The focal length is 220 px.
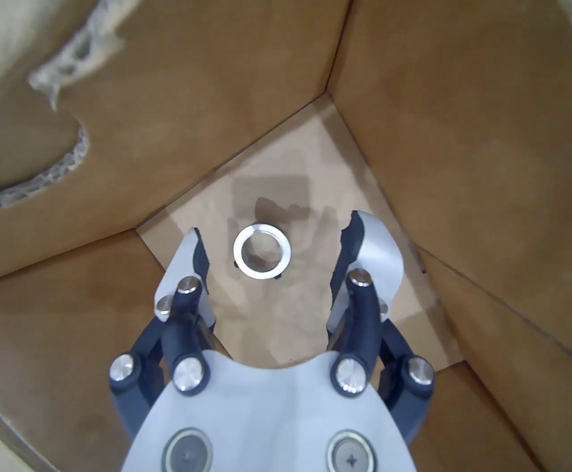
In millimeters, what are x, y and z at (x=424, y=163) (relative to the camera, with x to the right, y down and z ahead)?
(64, -28, 90)

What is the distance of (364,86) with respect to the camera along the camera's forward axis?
3.82 inches

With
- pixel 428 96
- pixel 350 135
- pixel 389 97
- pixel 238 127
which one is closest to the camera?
pixel 428 96

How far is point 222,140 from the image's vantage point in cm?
12.6

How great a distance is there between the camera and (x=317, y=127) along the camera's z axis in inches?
6.59

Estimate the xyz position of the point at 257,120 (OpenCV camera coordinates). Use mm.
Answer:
(-13, -65, 127)

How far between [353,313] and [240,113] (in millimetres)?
104

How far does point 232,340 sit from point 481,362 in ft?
0.745

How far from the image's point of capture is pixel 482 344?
13.3cm

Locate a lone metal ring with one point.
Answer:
[237, 255]

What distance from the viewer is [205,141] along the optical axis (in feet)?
0.375

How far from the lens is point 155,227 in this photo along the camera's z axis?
8.24 inches

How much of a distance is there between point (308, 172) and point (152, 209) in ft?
0.450

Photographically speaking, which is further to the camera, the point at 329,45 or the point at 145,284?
the point at 145,284

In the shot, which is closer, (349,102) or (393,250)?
(393,250)

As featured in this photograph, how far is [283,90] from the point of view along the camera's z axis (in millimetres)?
108

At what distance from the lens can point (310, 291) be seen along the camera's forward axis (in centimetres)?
20.5

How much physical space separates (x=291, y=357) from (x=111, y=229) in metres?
0.212
